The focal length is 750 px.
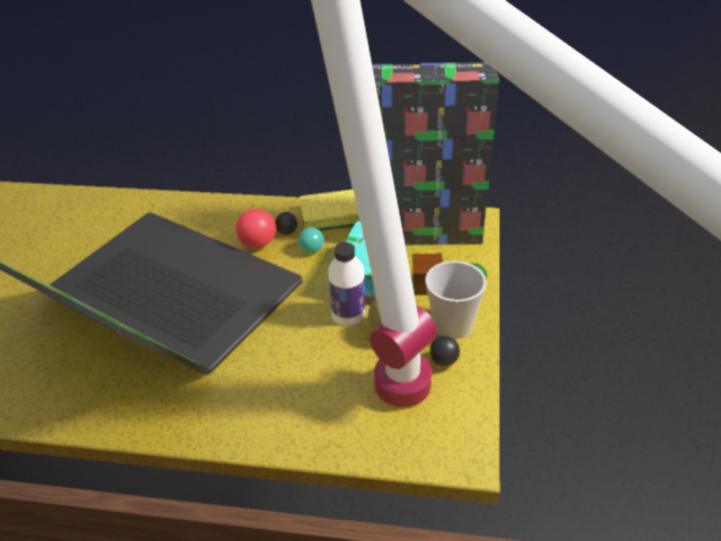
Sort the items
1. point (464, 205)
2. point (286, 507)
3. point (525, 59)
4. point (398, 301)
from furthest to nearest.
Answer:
point (286, 507), point (464, 205), point (398, 301), point (525, 59)

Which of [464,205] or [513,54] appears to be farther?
[464,205]

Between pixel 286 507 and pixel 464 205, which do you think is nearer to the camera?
pixel 464 205

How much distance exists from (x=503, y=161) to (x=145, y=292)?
175.4cm

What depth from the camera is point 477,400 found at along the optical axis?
1007 mm

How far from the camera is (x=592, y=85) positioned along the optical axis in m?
0.553

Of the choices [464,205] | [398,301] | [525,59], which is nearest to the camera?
[525,59]

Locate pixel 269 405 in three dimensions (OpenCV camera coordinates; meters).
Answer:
(-0.123, 0.183, 1.011)

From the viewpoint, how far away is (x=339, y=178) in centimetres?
260.7

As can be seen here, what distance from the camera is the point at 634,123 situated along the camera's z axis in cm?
53.8

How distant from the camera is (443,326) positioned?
1.076 metres

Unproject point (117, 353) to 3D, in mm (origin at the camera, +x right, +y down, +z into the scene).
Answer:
(-357, 122, 1091)

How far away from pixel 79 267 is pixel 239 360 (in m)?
0.351

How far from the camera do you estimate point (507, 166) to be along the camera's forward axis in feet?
8.628

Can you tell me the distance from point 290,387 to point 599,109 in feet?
2.041

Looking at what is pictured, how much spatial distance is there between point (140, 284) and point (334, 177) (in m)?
1.492

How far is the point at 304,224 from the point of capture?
1.279 metres

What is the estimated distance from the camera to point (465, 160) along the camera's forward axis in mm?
1143

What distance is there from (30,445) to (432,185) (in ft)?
2.257

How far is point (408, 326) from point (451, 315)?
138 mm

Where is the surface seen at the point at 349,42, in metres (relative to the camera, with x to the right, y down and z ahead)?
(-0.011, -0.224, 0.735)

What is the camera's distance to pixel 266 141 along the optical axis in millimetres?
2808

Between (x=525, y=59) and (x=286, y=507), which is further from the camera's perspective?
(x=286, y=507)
